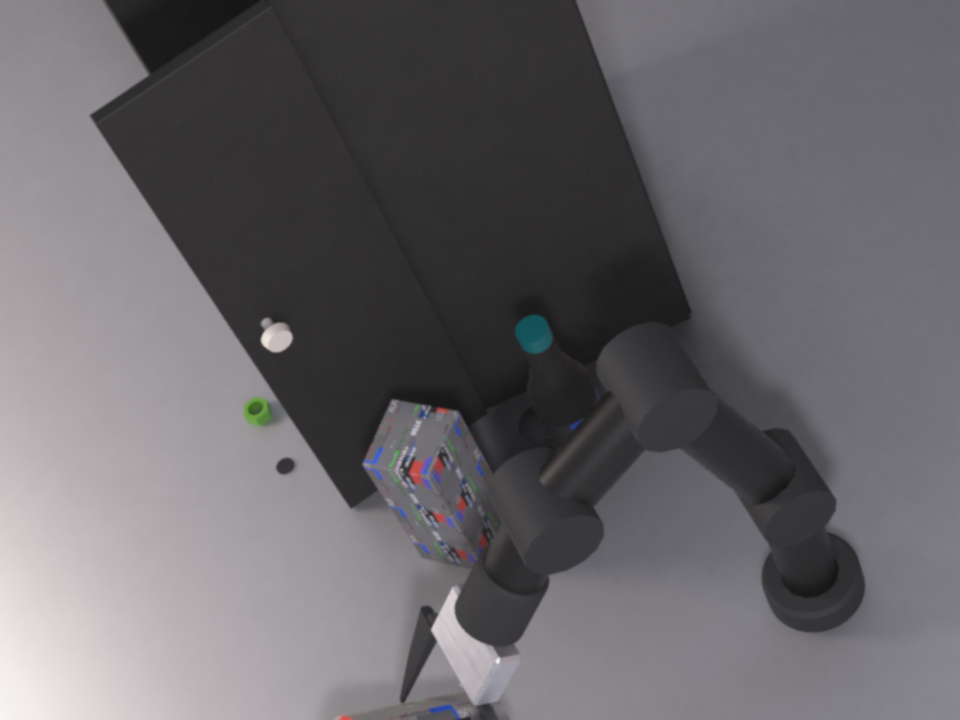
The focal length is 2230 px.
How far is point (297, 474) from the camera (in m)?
2.266
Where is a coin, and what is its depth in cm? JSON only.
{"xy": [285, 466], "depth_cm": 227.4}
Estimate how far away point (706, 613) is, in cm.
204.3
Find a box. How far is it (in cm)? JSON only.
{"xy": [434, 482], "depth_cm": 200.6}
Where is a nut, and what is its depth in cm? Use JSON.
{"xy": [255, 406], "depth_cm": 232.4}
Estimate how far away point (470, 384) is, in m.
2.192
